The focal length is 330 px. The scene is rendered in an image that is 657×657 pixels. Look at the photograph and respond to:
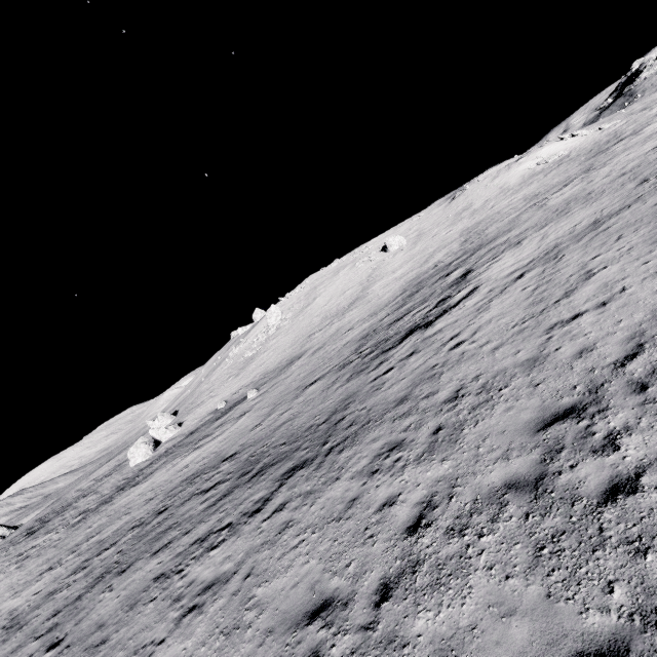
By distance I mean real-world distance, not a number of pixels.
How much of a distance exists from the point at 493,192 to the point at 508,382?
46976mm

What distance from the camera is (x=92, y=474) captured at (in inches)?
2025

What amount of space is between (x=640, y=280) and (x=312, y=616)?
11.4 meters

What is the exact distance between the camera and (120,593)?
11.1 metres

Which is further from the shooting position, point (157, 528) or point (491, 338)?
point (157, 528)

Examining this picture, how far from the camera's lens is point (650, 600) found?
3477 mm

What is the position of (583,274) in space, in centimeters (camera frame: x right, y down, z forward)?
(895, -189, 1152)

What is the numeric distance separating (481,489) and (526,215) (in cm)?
2835

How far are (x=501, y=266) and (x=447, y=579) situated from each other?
17557 mm

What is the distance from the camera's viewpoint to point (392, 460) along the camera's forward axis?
8.52m

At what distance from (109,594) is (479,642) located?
13419 mm

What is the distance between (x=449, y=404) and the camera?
9.24m

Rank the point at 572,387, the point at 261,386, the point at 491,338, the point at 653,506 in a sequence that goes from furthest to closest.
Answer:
the point at 261,386
the point at 491,338
the point at 572,387
the point at 653,506

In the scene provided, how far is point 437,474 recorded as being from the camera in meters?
7.06

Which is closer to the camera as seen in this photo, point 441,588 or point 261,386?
point 441,588

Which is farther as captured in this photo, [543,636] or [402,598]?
[402,598]

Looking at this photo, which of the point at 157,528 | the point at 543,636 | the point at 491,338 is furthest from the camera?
the point at 157,528

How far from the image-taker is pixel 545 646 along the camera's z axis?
12.0 ft

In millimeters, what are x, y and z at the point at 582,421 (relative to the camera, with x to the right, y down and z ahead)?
(4680, 1711, 6051)

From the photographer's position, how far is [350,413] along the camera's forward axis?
1302 centimetres

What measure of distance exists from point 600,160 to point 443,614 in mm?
38456

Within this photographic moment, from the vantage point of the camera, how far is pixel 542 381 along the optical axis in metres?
7.75

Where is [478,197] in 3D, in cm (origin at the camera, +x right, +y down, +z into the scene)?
(2245, -1954, 4903)
